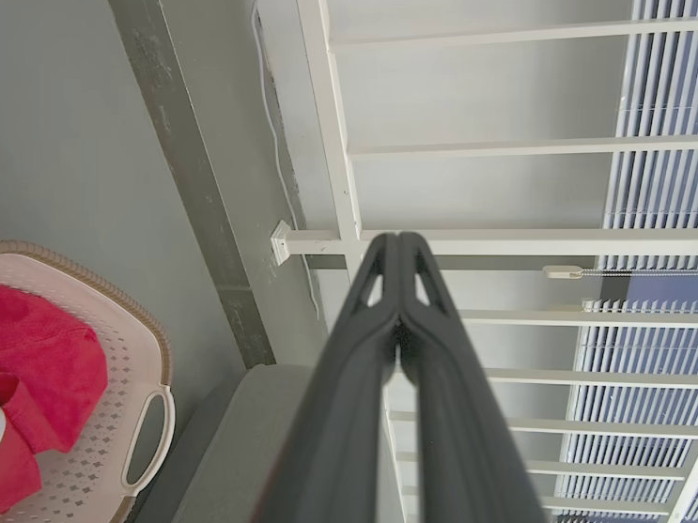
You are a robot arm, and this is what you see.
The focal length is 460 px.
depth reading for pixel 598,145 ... 72.5 centimeters.
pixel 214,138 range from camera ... 75.0 centimeters.
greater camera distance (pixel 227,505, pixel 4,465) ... Pixel 227,505.
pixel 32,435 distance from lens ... 44.6 centimeters.
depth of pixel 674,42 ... 68.6 centimeters.
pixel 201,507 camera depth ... 62.7 centimeters.
